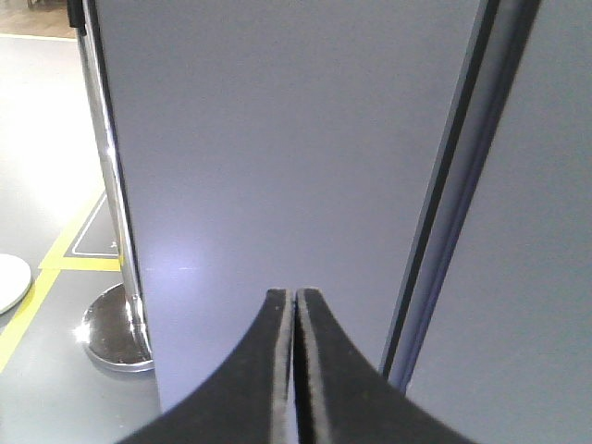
From where the picture was taken, the door at pixel (278, 166) is about 53.9 cm away.
From where the picture was taken, the surface at (541, 196) is about 56.0 cm away.
From where the picture was taken, the surface at (16, 182) is about 183.5 cm away.
From where the picture was taken, the surface at (131, 67) is about 46.9 cm away.
From where the picture was taken, the surface at (517, 353) is about 56.8 cm away.
